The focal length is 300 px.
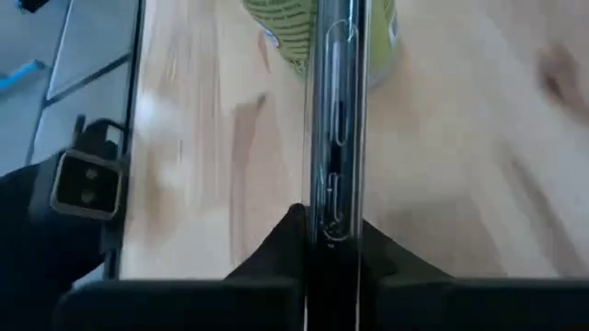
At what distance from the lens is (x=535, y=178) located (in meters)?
0.124

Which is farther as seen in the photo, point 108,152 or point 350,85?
point 108,152

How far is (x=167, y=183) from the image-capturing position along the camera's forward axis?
21.6 centimetres

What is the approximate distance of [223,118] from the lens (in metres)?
0.216

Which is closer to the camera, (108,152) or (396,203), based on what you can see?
(396,203)

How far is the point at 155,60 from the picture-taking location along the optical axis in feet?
0.908

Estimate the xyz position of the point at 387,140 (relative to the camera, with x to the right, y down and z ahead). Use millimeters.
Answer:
(49, -14, 158)

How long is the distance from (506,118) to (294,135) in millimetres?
109

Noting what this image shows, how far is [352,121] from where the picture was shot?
2.57 inches

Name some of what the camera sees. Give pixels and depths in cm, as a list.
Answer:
- black phone [332, 119]: 6.6 cm

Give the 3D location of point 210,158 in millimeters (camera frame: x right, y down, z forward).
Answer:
(-58, -6, 207)

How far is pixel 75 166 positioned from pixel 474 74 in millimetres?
263

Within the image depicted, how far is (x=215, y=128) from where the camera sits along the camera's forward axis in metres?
0.215

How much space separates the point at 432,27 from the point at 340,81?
139 millimetres

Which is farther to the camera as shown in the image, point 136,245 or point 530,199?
point 136,245

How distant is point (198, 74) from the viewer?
0.244m

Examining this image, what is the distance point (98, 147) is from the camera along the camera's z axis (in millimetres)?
246

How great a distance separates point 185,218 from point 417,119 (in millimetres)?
155
